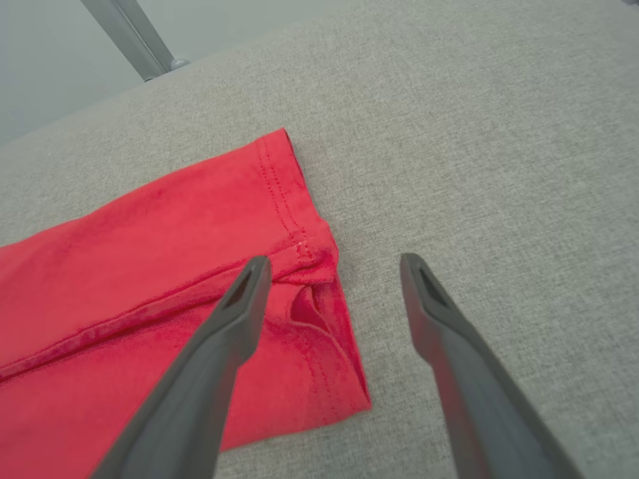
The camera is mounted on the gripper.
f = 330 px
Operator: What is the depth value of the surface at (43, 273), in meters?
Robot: Looks like 0.177 m.
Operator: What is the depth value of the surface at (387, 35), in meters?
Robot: Looks like 0.249 m.
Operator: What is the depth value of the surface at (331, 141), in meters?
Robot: Looks like 0.201 m.
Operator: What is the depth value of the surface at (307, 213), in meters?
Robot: Looks like 0.161 m.
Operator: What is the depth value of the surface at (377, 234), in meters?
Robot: Looks like 0.162 m.
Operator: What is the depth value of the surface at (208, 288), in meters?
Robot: Looks like 0.150 m.
